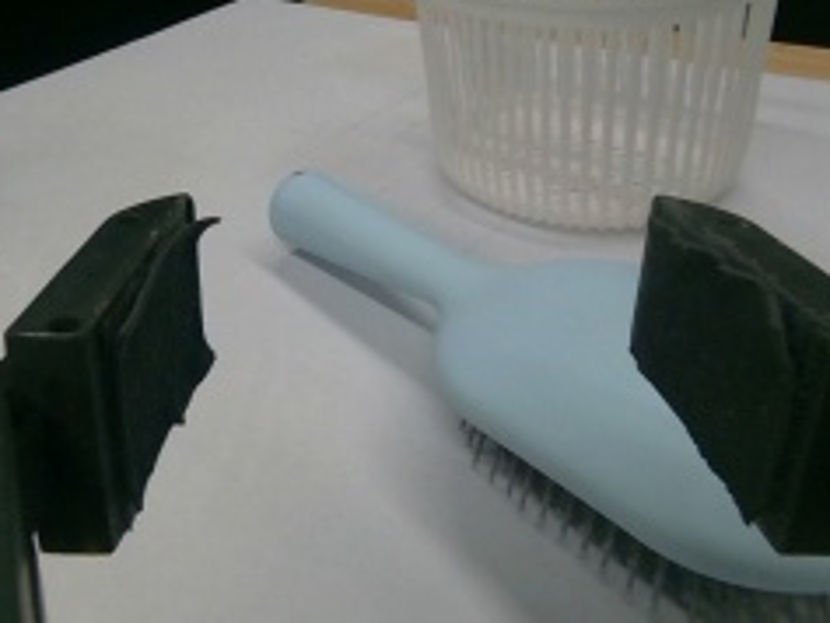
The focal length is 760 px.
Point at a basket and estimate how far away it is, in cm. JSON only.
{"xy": [593, 15], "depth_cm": 23.1}
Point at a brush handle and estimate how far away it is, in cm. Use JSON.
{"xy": [327, 222], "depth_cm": 26.7}
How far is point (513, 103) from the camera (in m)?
0.27
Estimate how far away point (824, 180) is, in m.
0.29
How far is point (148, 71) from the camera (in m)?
0.52
